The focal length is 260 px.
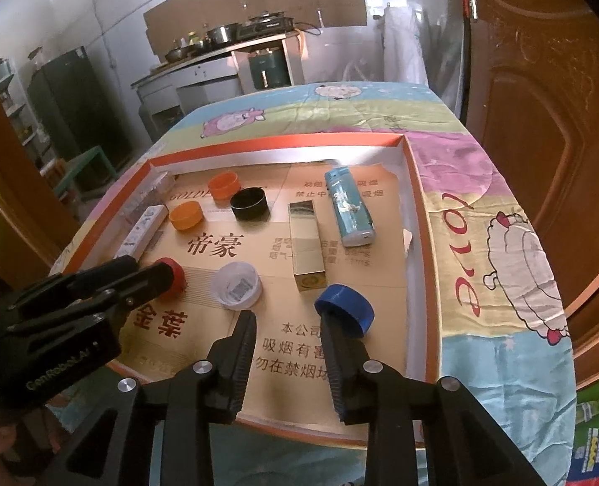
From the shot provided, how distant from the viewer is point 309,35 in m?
1.421

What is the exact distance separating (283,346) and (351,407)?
75 millimetres

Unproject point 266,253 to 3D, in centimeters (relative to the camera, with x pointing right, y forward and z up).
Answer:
(-2.3, 17.8, -0.7)

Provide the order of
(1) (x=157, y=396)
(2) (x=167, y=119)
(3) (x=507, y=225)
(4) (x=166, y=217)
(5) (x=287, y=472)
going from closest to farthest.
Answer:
(1) (x=157, y=396) → (5) (x=287, y=472) → (3) (x=507, y=225) → (4) (x=166, y=217) → (2) (x=167, y=119)

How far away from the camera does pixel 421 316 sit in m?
0.121

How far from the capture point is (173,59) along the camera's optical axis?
130.1 cm

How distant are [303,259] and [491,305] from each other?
124mm

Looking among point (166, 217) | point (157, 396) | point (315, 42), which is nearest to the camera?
point (157, 396)

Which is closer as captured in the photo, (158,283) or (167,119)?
(158,283)

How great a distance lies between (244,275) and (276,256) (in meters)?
0.028

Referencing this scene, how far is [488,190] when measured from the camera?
0.191 m

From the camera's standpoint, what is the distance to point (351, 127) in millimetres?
298

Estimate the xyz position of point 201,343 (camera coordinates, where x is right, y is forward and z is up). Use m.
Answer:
(-0.060, 0.142, -0.062)

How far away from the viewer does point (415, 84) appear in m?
0.420

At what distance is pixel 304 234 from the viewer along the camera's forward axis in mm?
159

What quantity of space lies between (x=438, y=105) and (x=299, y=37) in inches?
66.42

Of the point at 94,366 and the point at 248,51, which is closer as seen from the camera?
the point at 94,366

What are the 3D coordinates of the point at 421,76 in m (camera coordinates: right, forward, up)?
(0.608, 0.976, 0.826)

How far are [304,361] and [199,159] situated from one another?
0.788 feet

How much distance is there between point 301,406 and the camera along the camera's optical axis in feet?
0.365

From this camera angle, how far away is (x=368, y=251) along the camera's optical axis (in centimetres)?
16.5

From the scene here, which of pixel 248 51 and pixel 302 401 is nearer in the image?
pixel 302 401
